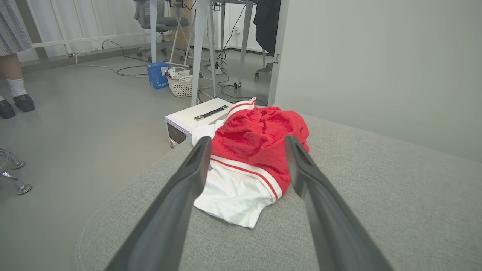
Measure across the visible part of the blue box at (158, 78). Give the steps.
Real size ≈ 20.6 cm
Opposite edges: (156, 62), (160, 88)
Size in pixels = √((160 - 156)² + (88 - 62)²) = 26 px
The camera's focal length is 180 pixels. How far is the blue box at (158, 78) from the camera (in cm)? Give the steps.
Distance from the camera = focal length · real size / size in pixels = 180 · 20.6 / 26 = 142.6 cm
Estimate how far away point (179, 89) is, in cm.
136.8
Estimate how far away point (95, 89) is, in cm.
152.7
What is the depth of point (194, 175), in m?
0.076
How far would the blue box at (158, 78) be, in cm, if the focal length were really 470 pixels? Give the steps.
Distance from the camera = focal length · real size / size in pixels = 470 · 20.6 / 26 = 372.4 cm
